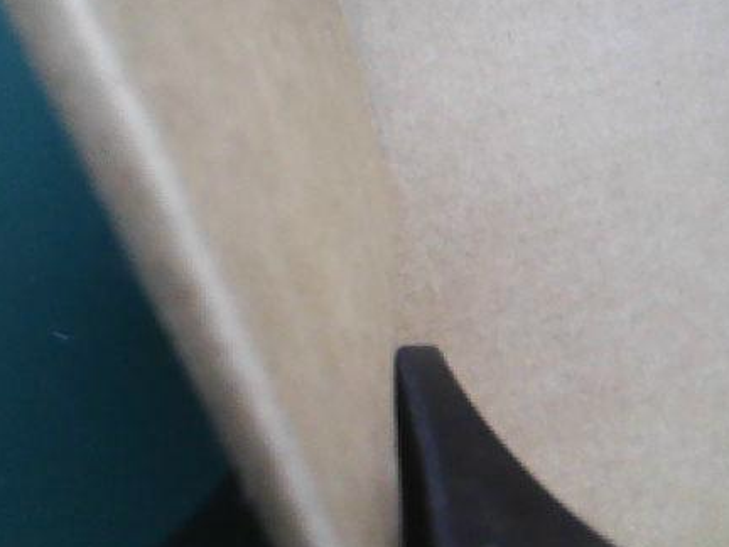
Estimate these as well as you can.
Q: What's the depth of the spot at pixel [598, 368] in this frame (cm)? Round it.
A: 18
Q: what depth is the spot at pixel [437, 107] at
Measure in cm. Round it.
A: 16
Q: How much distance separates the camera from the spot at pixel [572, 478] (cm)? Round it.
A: 18
